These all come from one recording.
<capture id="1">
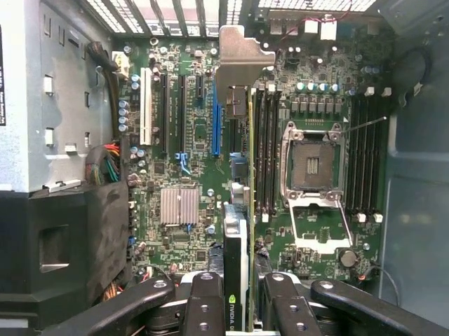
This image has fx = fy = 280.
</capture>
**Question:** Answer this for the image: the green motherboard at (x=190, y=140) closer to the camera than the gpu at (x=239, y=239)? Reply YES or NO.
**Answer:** NO.

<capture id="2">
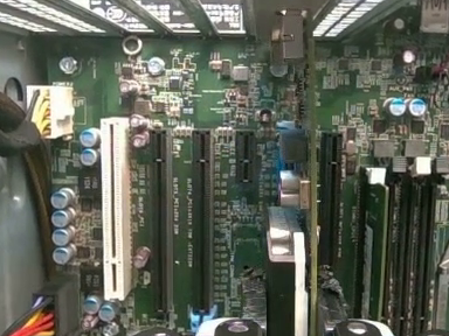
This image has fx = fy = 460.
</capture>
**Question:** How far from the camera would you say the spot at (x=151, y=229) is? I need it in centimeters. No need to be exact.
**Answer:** 23

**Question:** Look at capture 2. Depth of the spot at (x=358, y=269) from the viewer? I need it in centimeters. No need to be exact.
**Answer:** 23

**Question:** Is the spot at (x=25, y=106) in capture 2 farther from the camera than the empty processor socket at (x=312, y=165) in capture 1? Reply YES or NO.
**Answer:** NO.

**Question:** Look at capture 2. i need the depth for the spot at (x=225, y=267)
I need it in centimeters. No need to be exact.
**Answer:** 23

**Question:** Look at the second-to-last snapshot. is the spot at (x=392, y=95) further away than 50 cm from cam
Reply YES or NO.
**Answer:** NO.

